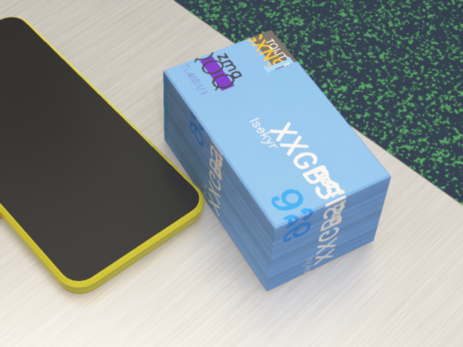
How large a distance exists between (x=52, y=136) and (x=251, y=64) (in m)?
0.095

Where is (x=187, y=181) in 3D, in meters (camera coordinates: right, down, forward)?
(-0.019, 0.004, 0.440)

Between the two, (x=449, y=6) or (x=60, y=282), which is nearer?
(x=60, y=282)

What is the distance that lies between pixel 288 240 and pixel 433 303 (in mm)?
71

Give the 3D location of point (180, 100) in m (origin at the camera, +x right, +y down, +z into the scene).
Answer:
(-0.021, -0.030, 0.423)

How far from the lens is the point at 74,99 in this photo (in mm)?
466

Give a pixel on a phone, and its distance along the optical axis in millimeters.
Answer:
(79, 169), 442 millimeters

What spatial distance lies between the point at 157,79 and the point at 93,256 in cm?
10.9

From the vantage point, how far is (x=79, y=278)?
40.8cm

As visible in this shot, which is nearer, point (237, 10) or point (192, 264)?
point (192, 264)

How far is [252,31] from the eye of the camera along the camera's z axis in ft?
4.818

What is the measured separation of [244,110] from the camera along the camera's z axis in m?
0.416

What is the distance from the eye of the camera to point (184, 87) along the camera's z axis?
422mm

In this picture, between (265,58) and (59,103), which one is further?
(59,103)

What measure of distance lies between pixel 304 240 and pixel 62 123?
0.420 feet

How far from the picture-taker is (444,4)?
1520 millimetres

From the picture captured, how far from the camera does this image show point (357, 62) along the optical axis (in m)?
1.439

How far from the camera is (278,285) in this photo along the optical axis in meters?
0.420
